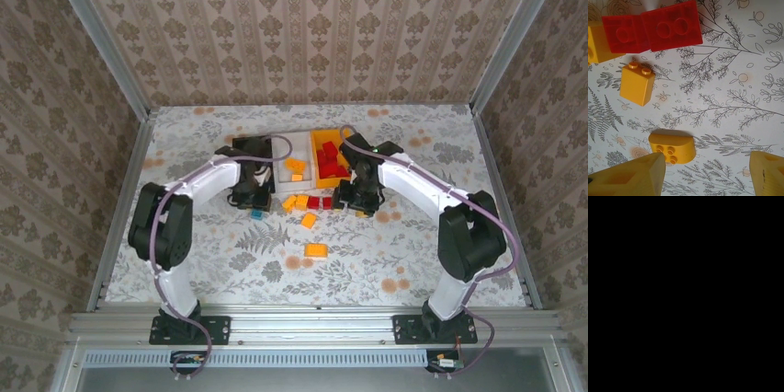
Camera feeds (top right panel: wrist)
How far from the tips of my gripper is the rounded orange brick near (672, 148) in inches?
4.7
